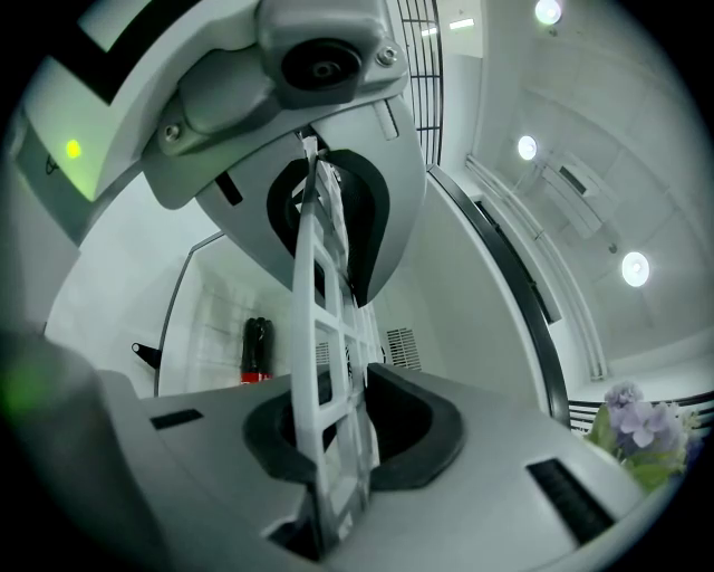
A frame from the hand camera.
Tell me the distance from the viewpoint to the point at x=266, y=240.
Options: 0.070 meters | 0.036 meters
0.070 meters

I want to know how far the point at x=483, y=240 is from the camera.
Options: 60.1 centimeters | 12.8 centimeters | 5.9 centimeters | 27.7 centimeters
12.8 centimeters

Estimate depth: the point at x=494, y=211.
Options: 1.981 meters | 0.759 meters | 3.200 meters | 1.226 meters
3.200 meters

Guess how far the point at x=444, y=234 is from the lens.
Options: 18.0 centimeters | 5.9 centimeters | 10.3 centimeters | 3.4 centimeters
18.0 centimeters

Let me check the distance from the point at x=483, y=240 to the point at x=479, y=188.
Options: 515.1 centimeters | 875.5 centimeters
515.1 centimeters

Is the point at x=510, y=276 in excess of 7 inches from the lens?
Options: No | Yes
No

